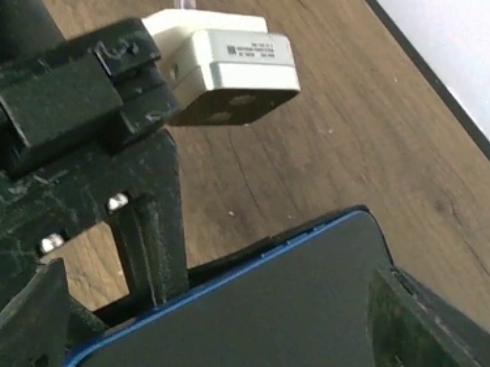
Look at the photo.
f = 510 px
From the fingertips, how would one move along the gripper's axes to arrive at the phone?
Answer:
Right by 1.3 cm, down by 6.0 cm, forward by 4.0 cm.
